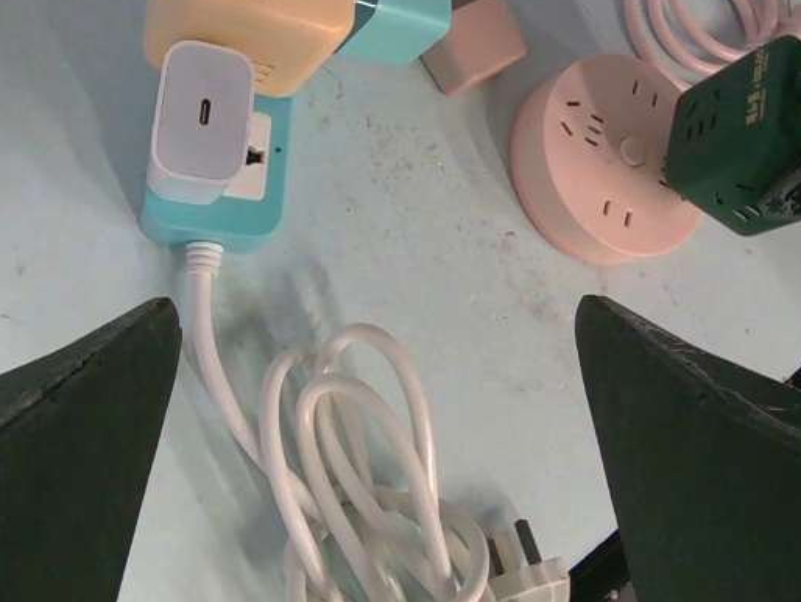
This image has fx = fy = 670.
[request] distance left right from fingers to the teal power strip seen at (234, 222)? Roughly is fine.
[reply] Left by 5 cm.
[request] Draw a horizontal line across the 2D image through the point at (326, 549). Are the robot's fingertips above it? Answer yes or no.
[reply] Yes.
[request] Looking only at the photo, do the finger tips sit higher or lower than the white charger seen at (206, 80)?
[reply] Lower.
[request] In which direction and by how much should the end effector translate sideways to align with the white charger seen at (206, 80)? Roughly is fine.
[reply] Left by 5 cm.
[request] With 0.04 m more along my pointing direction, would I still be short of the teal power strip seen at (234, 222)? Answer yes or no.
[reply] Yes.
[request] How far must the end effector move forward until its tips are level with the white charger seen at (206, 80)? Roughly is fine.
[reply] 8 cm.
